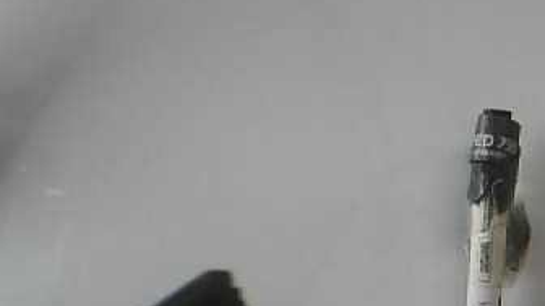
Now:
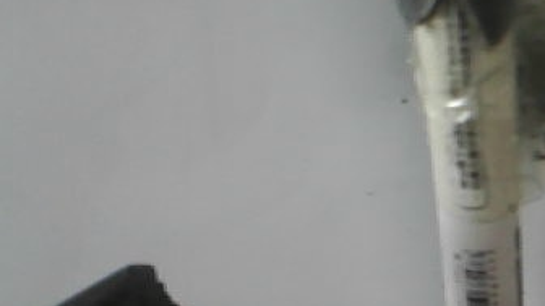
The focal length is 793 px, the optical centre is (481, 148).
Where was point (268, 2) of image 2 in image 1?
[408, 197]
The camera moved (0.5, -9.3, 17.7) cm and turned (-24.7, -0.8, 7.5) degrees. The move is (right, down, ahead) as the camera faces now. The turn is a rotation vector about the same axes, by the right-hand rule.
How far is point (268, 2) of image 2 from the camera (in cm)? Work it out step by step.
Same point in image 1: (408, 197)
Lens distortion: small
Corrected for the turn = (408, 197) rotated by (24.7, 0.8, -7.5) degrees = (399, -148)
Disparity in y = -148 - 2 = -150 px
Pixels from centre = -148 - 148 = -296 px
Depth = (focal length * move down - pixels from centre * move ahead) / disparity = (793 * (-9.3) - (-296) * 17.7) / (-150) = (-7374.9 - (-5239.2)) / (-150) = -2135.7 / (-150) = 14.2 cm
